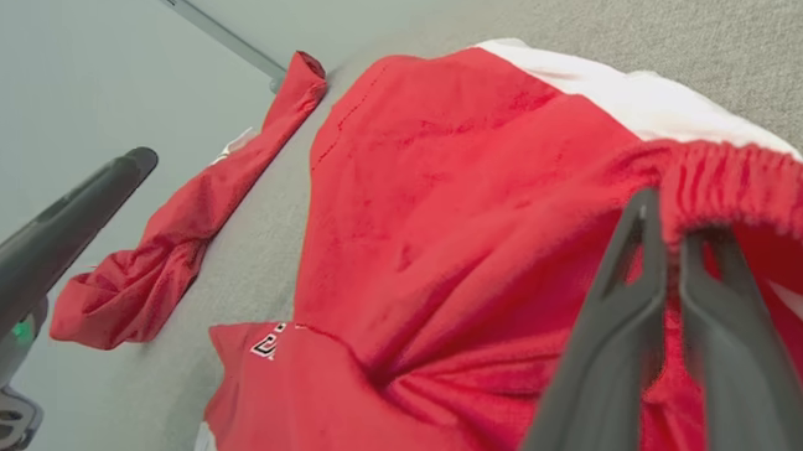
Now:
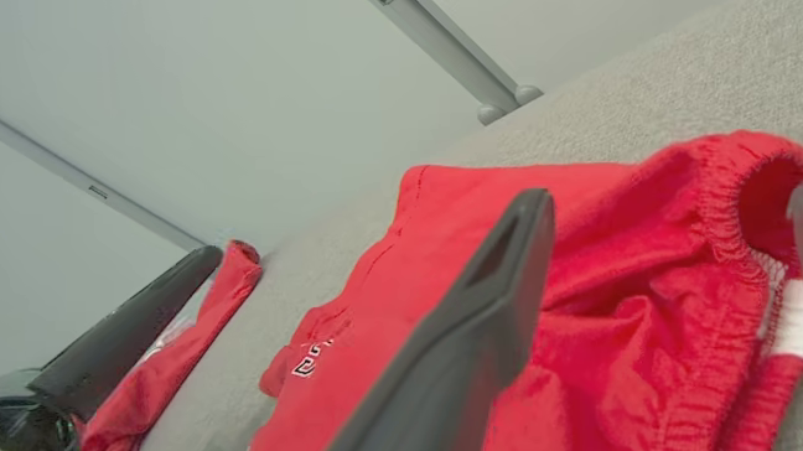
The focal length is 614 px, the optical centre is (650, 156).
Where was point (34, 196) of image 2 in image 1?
out of view
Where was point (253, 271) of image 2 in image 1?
[318, 86]
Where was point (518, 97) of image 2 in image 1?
out of view
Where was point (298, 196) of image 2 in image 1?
[360, 18]
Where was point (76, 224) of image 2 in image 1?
[145, 28]
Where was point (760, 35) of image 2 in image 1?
out of view
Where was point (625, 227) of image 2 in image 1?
moved
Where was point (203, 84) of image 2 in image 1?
out of view
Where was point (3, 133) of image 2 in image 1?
out of view
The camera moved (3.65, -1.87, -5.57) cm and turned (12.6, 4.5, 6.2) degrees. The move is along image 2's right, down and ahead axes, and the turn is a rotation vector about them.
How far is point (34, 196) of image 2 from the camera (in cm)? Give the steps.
In image 1: out of view, so can't triangulate
Depth ≈ 110.3 cm
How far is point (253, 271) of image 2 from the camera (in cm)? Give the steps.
In image 1: (318, 86)
Lens distortion: small
Corrected for the turn = (318, 86) rotated by (-12.6, -4.5, -6.2) degrees = (252, 262)
Shift in y = 262 - 271 = -9 px, too small to triangulate
Depth ≈ 53.6 cm
